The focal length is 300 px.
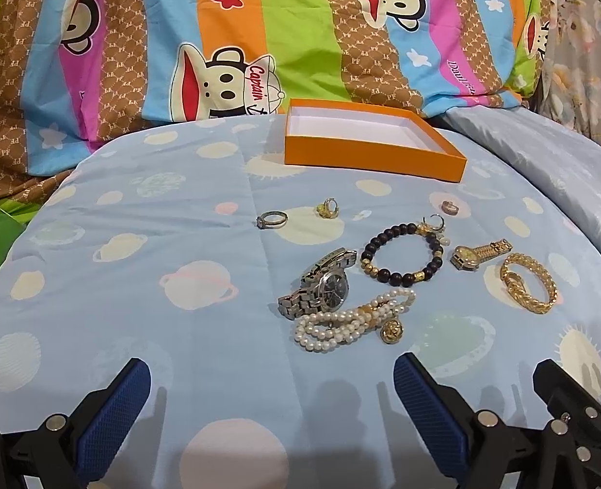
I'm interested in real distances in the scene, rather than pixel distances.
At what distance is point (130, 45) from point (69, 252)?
520 millimetres

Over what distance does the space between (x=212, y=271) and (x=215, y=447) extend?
10.9 cm

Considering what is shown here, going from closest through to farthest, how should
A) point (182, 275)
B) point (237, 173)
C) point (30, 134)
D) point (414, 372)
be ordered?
point (414, 372) → point (182, 275) → point (237, 173) → point (30, 134)

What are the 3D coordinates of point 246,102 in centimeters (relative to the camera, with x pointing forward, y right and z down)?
(49.4, -9.1, -25.9)

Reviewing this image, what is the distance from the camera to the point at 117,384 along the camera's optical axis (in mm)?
77

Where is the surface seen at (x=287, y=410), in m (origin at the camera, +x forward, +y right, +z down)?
(0.120, -0.004, 0.074)

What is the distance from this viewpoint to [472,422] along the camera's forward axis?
2.50 inches

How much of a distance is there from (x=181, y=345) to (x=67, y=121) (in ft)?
1.910

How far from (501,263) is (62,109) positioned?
72.0cm

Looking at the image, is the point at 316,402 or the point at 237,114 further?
the point at 237,114

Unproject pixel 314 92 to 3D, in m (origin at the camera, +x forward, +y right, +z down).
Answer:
(0.538, 0.033, -0.299)

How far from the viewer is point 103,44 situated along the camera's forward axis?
17.06 inches

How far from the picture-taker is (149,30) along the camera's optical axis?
0.428 m

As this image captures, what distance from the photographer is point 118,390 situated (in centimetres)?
7.5

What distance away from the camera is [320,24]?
0.500 metres

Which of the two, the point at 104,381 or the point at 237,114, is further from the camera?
the point at 237,114

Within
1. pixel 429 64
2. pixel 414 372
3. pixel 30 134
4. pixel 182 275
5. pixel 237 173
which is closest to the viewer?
pixel 414 372

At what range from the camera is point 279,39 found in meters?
0.492

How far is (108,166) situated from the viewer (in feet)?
1.018

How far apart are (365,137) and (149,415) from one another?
0.399m

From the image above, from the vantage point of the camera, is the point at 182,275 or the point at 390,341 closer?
the point at 390,341

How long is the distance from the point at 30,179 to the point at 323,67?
2.006 ft

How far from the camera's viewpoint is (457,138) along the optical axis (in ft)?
1.534
